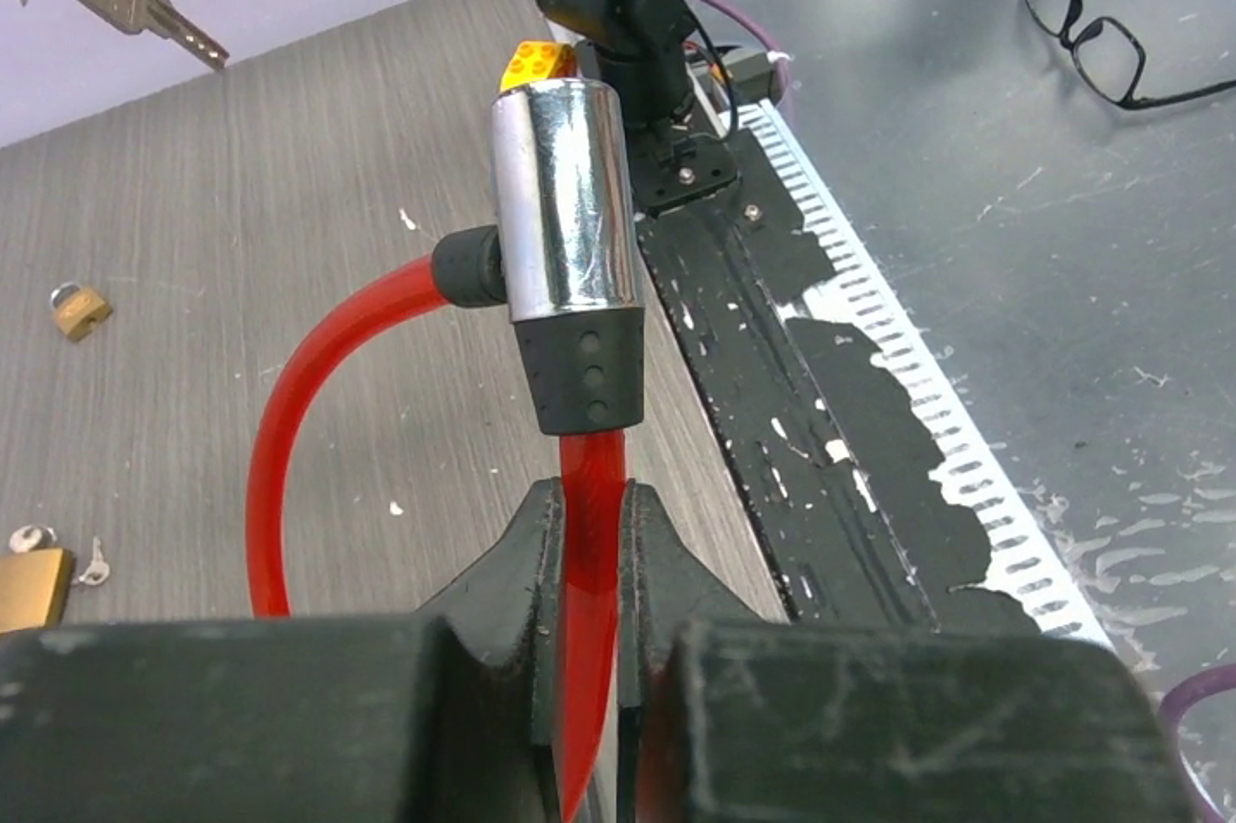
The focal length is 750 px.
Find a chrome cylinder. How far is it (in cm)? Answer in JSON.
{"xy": [563, 192], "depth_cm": 12.5}
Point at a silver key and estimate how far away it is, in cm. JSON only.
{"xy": [97, 573], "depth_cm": 46.0}
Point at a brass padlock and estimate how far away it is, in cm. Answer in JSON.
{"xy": [81, 309], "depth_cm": 56.2}
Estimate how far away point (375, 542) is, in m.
0.436
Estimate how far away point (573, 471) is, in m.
0.136
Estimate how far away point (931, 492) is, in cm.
38.3
